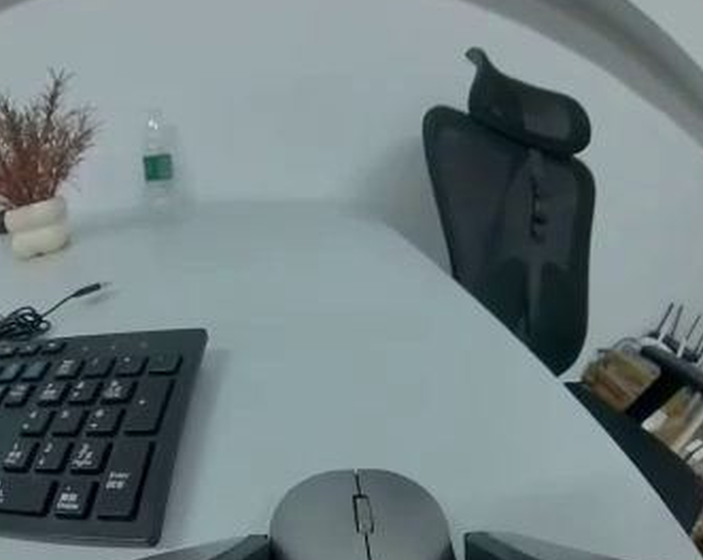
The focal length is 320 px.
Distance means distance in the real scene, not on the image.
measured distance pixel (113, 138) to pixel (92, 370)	77.9 cm
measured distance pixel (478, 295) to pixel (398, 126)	48.4 cm
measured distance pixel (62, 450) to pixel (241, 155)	77.0 cm
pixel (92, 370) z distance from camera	13.9 cm
